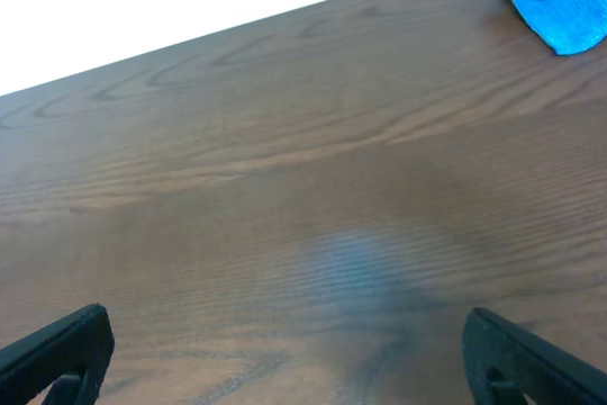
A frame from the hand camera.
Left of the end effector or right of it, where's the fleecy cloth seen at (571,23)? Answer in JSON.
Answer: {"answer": "right"}
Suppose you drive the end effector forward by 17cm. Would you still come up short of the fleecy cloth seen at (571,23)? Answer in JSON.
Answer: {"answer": true}
